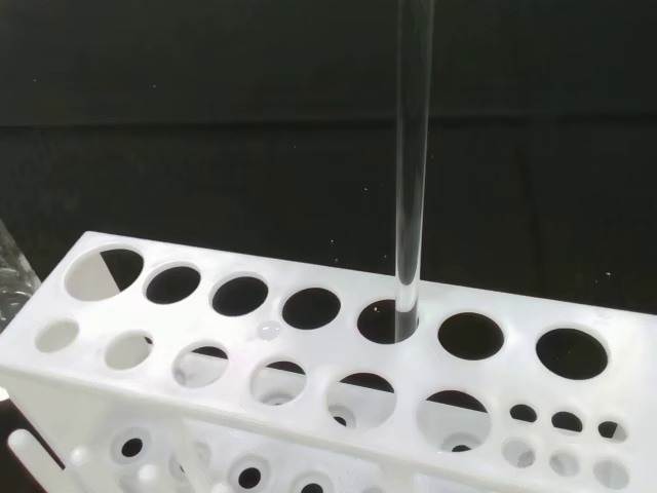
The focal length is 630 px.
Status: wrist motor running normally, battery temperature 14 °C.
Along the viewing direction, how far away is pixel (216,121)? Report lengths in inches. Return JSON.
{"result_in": 19.4}
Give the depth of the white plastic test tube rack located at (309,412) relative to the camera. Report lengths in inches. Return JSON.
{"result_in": 7.8}
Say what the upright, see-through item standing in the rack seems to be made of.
It seems to be made of clear glass or clear plastic.
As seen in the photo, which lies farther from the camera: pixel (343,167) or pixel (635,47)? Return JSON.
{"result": "pixel (635,47)"}
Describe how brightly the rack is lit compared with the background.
The rack is brightly lit, while the background is very dark.
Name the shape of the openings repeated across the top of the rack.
Round holes
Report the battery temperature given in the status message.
The battery temperature is 14 °C.
